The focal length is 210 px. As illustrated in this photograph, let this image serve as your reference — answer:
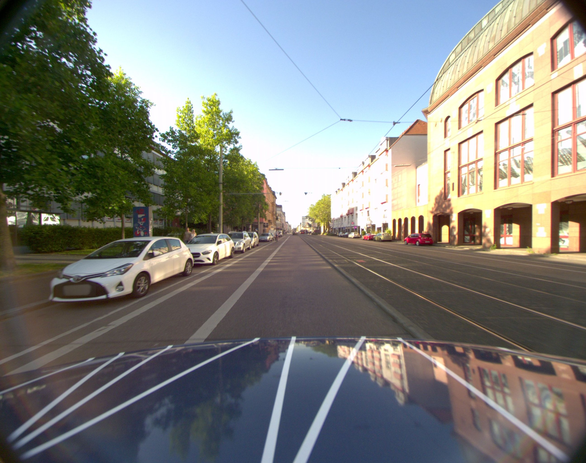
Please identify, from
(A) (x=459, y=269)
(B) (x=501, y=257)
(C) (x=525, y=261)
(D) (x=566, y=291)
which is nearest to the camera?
(D) (x=566, y=291)

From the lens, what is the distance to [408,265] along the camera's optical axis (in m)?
12.3

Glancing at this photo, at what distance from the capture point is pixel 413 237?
95.0 ft

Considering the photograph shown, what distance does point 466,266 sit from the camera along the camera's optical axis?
42.3 feet

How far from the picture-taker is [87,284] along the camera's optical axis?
4.42m

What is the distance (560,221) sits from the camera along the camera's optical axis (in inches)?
598

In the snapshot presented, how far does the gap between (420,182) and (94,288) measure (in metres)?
40.1

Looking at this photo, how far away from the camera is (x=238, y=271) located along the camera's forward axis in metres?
9.14

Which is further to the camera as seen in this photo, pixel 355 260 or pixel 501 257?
pixel 501 257

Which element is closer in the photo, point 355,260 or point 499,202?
point 355,260

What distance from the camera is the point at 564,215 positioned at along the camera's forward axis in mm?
14799

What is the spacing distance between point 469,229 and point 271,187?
5905 centimetres

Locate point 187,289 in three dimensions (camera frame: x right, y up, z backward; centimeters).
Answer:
(-424, -221, -816)

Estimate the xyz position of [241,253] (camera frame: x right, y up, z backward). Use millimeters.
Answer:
(-3958, -1434, -15392)

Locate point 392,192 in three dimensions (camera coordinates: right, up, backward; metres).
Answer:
(16.75, 6.98, -34.98)

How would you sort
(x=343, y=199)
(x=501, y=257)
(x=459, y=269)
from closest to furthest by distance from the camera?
(x=459, y=269) → (x=501, y=257) → (x=343, y=199)

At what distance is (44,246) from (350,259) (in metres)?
18.9

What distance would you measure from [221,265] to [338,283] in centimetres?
616

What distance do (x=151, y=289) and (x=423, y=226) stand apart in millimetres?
30204

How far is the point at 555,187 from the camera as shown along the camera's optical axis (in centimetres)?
1291

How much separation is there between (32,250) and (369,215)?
46.4 m

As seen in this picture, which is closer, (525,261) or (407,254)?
(525,261)

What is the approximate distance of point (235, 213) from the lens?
99.1ft
